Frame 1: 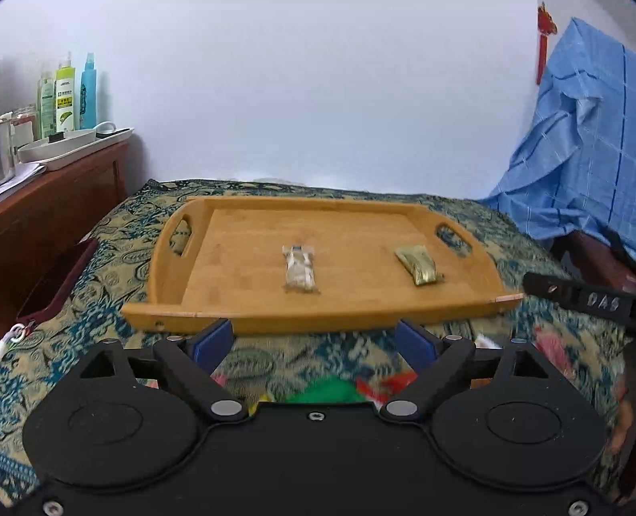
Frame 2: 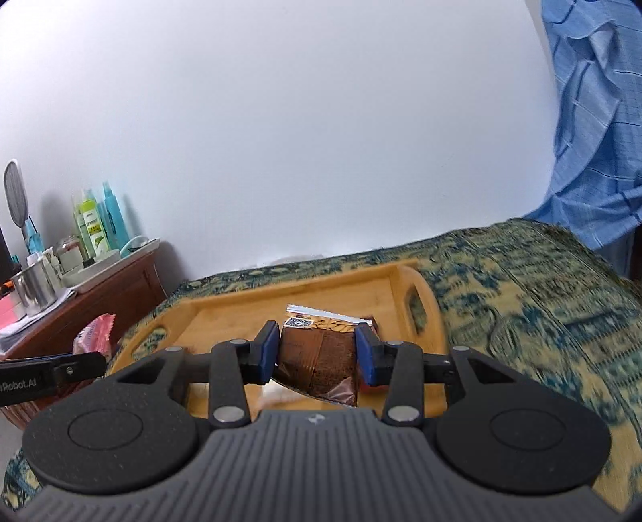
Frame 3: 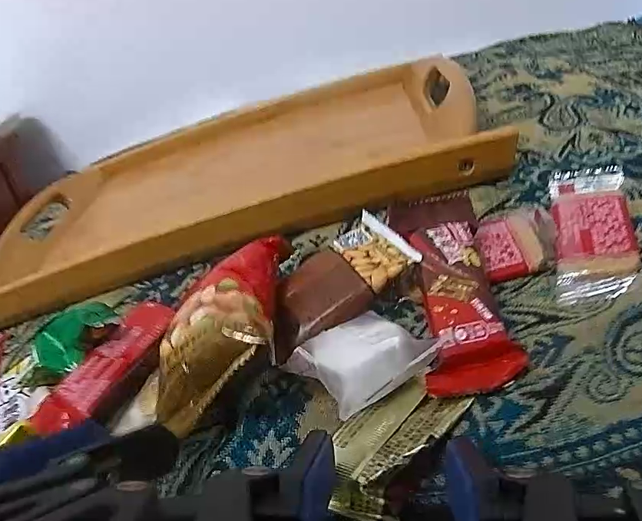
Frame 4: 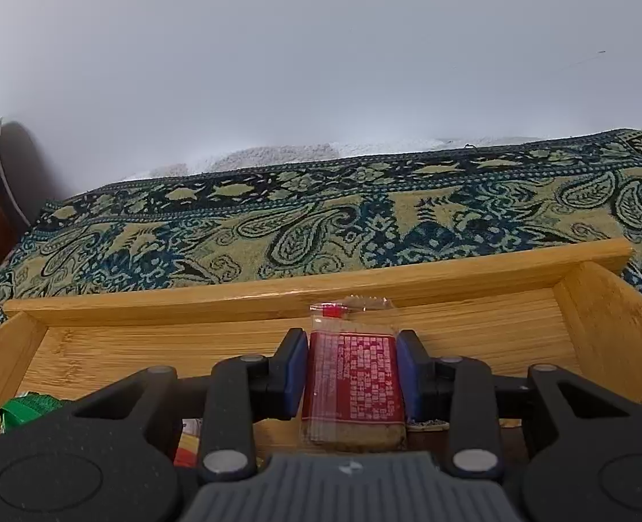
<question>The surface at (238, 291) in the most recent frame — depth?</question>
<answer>It's 0.207m away.</answer>
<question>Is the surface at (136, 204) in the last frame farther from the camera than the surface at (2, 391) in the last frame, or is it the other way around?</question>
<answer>The surface at (136, 204) in the last frame, it's more distant.</answer>
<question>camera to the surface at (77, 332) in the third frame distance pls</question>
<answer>It's 0.252m away.</answer>
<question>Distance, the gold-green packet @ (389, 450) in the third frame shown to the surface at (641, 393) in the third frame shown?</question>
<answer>That's roughly 0.088m.</answer>
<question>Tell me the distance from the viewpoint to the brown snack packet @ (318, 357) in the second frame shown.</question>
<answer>I'd say 0.120m.</answer>
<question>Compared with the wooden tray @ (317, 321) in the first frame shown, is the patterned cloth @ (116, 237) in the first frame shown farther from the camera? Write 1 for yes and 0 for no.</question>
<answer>1</answer>
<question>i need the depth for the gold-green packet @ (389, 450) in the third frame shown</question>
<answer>0.174m from the camera.</answer>
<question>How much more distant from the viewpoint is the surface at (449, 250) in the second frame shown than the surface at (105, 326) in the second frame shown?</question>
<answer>About 0.276m.</answer>
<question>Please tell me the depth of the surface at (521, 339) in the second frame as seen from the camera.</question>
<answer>Around 0.220m.</answer>
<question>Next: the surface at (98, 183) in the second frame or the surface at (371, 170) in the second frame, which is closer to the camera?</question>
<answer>It looks like the surface at (371, 170) in the second frame is nearer.</answer>
